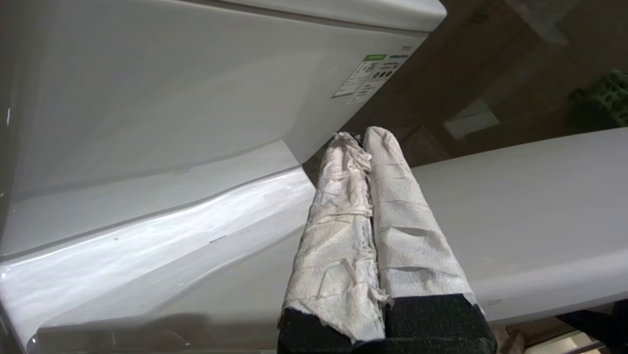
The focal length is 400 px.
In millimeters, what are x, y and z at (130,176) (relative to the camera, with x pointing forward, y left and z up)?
(319, 144, 0)

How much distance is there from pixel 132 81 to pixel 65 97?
3.5 centimetres

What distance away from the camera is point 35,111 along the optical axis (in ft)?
0.689

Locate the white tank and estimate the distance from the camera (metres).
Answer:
(144,92), 0.245 metres

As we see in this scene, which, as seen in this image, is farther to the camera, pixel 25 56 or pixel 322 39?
pixel 322 39

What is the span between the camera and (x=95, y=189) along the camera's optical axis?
12.12 inches

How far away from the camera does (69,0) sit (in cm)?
17.0

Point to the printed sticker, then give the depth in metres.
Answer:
(373, 72), 0.420 metres

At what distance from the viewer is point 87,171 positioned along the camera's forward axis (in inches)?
11.10

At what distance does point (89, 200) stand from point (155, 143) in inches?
2.91

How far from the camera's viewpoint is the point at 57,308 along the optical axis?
333 mm

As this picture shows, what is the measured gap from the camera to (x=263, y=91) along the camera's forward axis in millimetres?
324

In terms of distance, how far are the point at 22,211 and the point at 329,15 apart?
255 mm

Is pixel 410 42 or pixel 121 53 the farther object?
pixel 410 42

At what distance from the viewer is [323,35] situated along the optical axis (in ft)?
0.991

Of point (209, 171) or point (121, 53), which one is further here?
point (209, 171)

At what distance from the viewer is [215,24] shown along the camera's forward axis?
0.230m

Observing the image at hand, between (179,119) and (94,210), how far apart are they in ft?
0.390

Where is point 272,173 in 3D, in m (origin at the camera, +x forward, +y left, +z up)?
(0.525, 0.053, 0.004)
